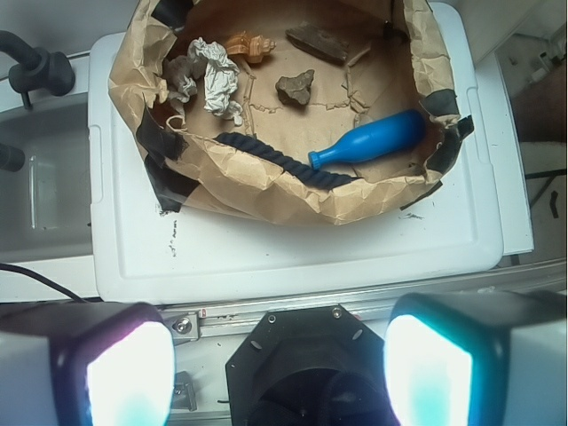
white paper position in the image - <217, 80>
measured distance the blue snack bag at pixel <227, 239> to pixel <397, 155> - Not found
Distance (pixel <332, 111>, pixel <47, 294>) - 36.3 cm
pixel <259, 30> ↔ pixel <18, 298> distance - 39.5 cm
